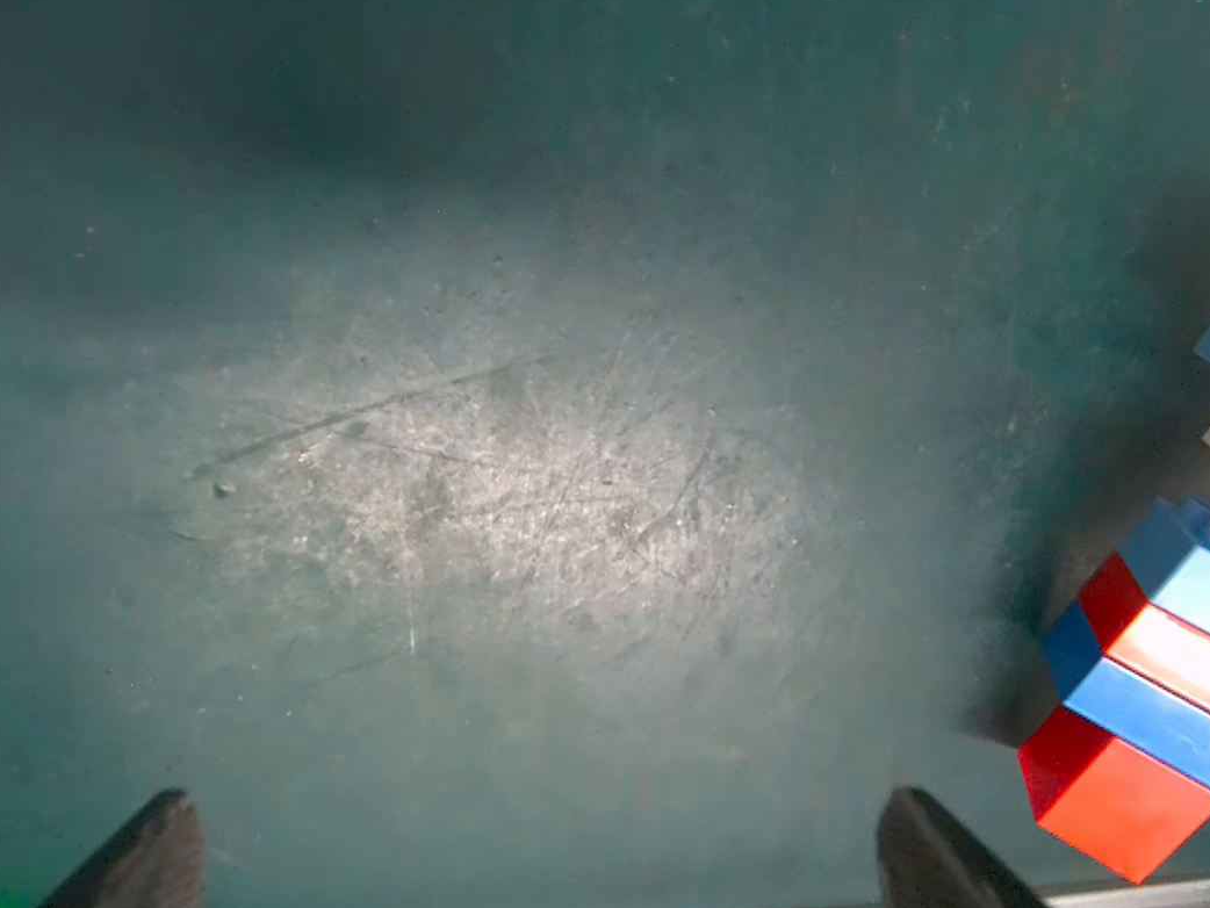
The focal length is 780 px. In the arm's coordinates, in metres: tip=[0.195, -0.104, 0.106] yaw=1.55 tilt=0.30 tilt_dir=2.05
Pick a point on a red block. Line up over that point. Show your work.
Red block: at (1118, 804)
Going straight down, the gripper lands at: (431, 509)
Offset right in the image ≈ 0.195 m
Offset up in the image ≈ -0.100 m
Image right, in the arm's axes = (cos(yaw), sin(yaw)) = (cos(1.55), sin(1.55)) = (0.021, 1.000)
Image up, in the arm's axes = (-sin(yaw), cos(yaw)) = (-1.000, 0.021)
Move = offset right × image right + offset up × image up = 0.195 × (0.021, 1.000) + (-0.100) × (-1.000, 0.021) = (0.104, 0.193) m
Target = tip + move = (0.195, -0.104) + (0.104, 0.193) = (0.299, 0.089) m
Distance to move = √(0.104² + 0.193²) = 0.219 m
Lined up before the move (within 0.02 m)? 0.219 ≥ 0.02, so no
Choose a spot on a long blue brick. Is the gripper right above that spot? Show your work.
Long blue brick: at (1180, 548)
Going straight down, the gripper lands at: (431, 509)
Offset right in the image ≈ 0.193 m
Offset up in the image ≈ -0.021 m
Image right, in the arm's axes = (cos(yaw), sin(yaw)) = (cos(1.55), sin(1.55)) = (0.021, 1.000)
Image up, in the arm's axes = (-sin(yaw), cos(yaw)) = (-1.000, 0.021)
Move = offset right × image right + offset up × image up = 0.193 × (0.021, 1.000) + (-0.021) × (-1.000, 0.021) = (0.025, 0.193) m
Target = tip + move = (0.195, -0.104) + (0.025, 0.193) = (0.220, 0.089) m
Distance to move = √(0.025² + 0.193²) = 0.195 m
Lined up (within 0.02 m)? 0.195 ≥ 0.02, so no
